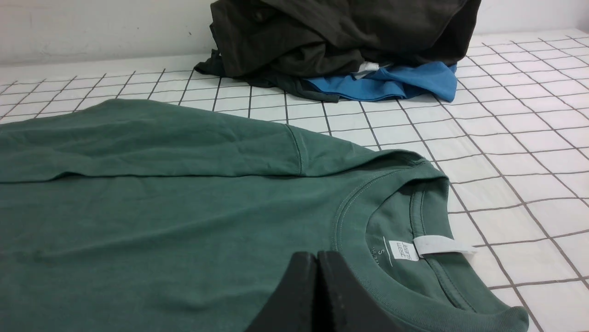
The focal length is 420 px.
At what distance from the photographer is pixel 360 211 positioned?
35.8cm

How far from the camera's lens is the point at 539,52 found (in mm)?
654

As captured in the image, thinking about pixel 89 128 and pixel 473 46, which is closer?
pixel 89 128

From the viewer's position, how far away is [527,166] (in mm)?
402

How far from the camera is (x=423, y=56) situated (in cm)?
58.0

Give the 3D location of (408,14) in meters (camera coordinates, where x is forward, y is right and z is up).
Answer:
(0.542, 0.136, 0.205)

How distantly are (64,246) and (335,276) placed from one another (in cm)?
33.1

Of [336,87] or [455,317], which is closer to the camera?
[455,317]

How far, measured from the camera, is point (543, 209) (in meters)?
0.350

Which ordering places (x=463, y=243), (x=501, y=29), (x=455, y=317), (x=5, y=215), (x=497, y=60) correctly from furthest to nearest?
(x=501, y=29)
(x=497, y=60)
(x=5, y=215)
(x=463, y=243)
(x=455, y=317)

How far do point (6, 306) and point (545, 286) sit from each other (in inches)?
14.98

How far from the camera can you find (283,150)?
42.9 cm

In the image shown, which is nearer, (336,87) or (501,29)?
(336,87)

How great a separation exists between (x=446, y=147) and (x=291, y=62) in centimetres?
24.4

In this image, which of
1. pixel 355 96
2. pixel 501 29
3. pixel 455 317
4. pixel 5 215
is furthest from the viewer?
pixel 501 29

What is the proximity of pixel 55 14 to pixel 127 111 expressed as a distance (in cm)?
34.7

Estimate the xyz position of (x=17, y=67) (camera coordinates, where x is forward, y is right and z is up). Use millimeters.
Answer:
(757, -519, 193)

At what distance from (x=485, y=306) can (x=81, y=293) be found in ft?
0.932

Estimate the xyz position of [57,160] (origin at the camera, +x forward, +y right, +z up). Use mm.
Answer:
(451, -264, 14)

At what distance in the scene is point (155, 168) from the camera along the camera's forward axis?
43.8cm

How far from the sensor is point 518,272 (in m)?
0.296

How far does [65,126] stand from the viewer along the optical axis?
488mm

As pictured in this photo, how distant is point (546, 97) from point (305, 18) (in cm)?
32.1
